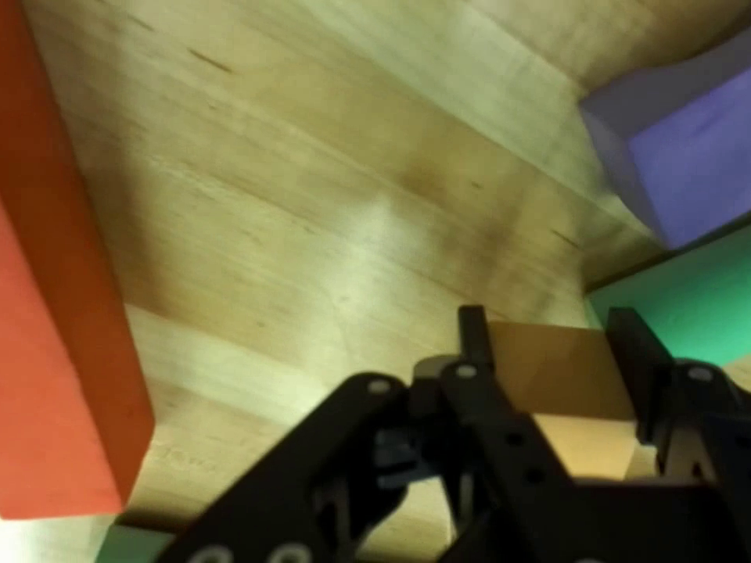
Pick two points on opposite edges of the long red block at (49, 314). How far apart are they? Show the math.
Actual size ≈ 13.0 cm
Edge pixels: (49, 84), (49, 518)
Size in pixels = 518 − 84 = 434 px
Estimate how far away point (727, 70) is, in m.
0.136
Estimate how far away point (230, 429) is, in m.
0.218
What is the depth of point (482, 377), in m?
0.124
